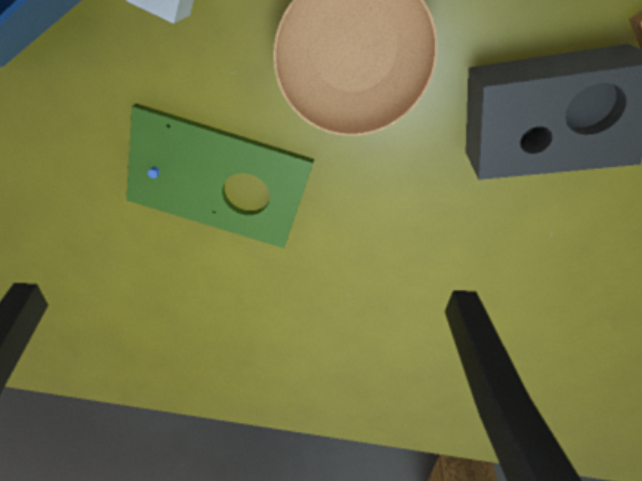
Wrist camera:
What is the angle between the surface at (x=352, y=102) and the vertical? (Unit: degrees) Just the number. 55
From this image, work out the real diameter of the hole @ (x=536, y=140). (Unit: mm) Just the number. 22
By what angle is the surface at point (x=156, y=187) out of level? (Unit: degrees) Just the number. 0
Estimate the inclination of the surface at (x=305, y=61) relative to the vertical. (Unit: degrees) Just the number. 57
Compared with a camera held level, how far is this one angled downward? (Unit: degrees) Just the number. 54
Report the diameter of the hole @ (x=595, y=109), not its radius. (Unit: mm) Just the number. 38
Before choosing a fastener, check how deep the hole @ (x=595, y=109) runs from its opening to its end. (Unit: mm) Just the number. 14
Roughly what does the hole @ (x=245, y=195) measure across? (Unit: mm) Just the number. 49
